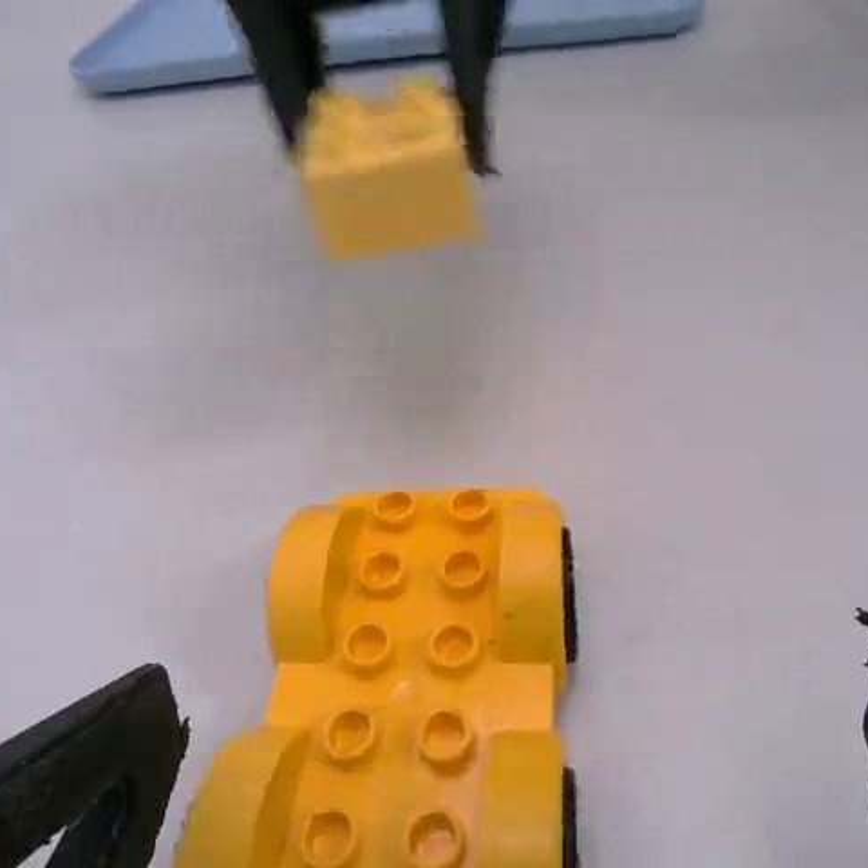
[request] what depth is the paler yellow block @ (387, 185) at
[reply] ~12.9 centimeters.
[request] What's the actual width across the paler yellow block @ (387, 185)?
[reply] ~2.9 centimeters.
